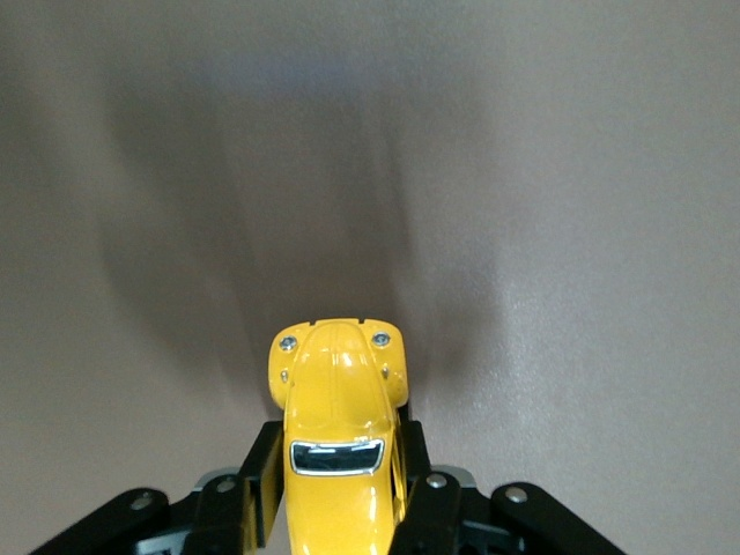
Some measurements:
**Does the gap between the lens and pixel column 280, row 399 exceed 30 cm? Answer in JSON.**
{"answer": false}

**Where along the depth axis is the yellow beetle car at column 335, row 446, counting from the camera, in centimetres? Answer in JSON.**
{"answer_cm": 12.9}

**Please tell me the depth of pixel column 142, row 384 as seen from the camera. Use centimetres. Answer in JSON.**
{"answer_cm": 17.5}

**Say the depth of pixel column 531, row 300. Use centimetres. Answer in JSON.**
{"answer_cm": 15.6}

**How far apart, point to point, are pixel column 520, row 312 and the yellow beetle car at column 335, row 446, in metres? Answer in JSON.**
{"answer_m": 0.078}

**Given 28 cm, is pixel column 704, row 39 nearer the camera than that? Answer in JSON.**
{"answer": true}

